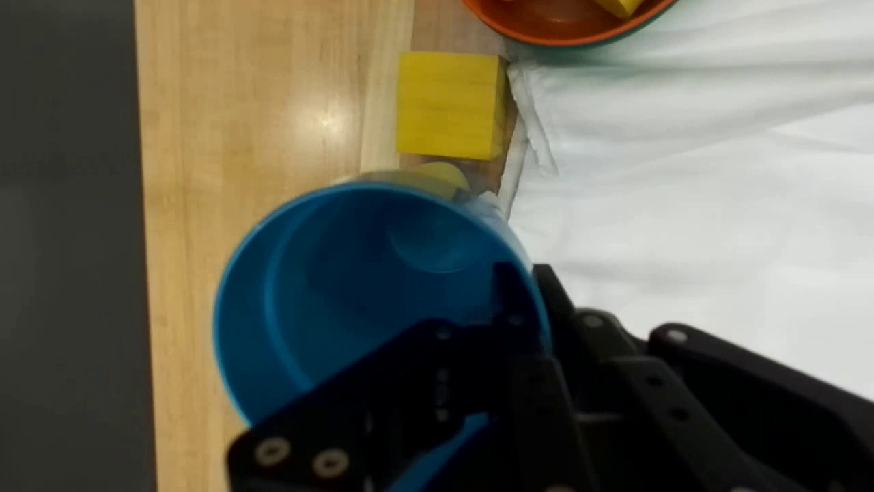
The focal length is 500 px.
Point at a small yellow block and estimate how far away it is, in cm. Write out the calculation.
Position in the image: (447, 106)
Endpoints: (449, 157), (455, 53)
Apparent size = sqrt((455 - 449)^2 + (157 - 53)^2) = 104 px
Real size: about 5.0 cm
Depth = focal length * real size / apparent size = 500 * 5.0 / 104 = 24.0 cm
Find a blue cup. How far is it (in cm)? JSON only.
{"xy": [361, 273], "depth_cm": 22.1}
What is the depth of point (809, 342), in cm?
27.6
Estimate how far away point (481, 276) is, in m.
0.242
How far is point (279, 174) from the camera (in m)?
0.342
